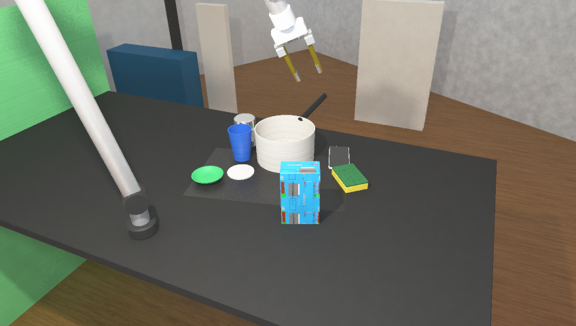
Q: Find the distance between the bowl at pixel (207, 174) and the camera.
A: 1.32 meters.
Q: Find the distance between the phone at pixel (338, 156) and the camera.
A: 1.40 meters.
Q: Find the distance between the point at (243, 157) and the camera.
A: 1.38 meters.
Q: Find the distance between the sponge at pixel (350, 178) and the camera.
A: 1.25 meters.
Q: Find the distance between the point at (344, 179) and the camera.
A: 1.24 meters.
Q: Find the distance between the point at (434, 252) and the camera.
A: 1.01 meters.
